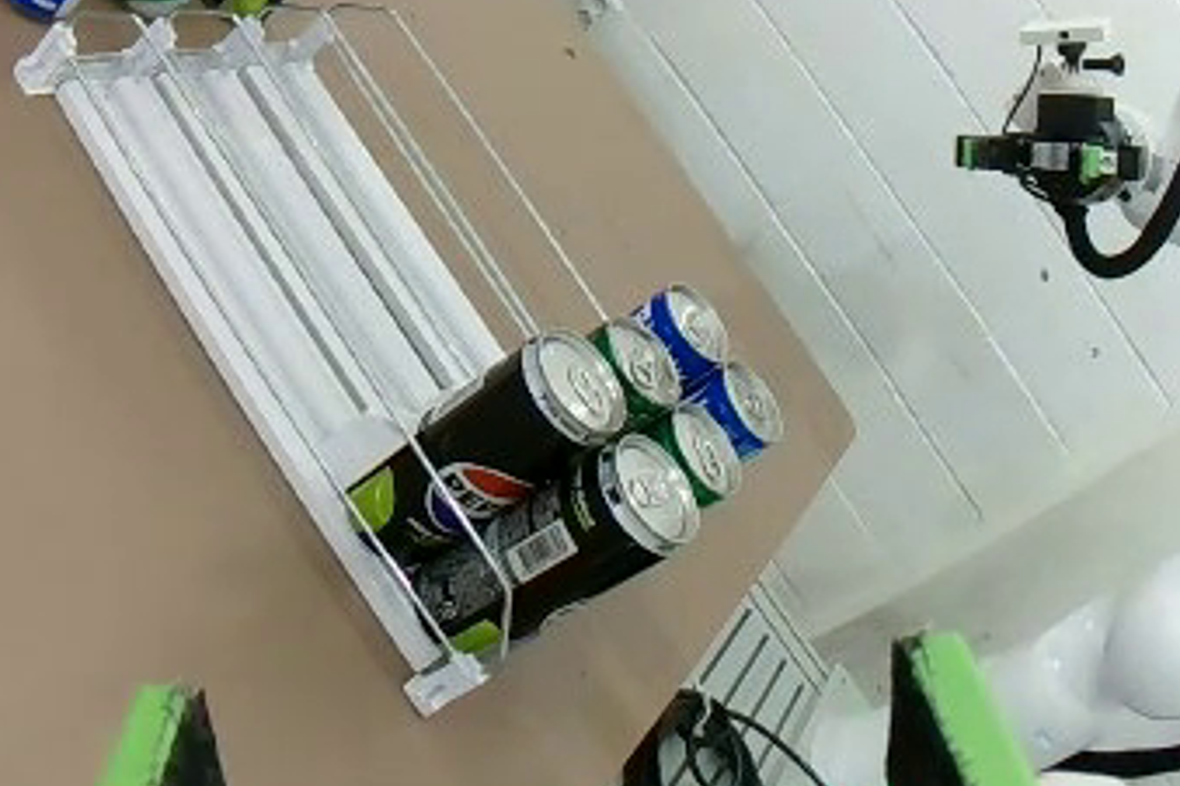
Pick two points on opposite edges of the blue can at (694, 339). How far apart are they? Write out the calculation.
Real size: about 5.0 cm
Endpoints: (659, 292), (715, 368)
Apparent size = sqrt((715 - 659)^2 + (368 - 292)^2) = 94 px
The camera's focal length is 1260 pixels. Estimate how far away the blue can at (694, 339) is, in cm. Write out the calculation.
Depth = focal length * real size / apparent size = 1260 * 5.0 / 94 = 67.0 cm
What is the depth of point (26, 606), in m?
0.438
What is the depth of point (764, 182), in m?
2.191
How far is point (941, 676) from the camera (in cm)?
13.7
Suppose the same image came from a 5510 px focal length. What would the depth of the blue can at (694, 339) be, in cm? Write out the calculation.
Depth = focal length * real size / apparent size = 5510 * 5.0 / 94 = 293.1 cm
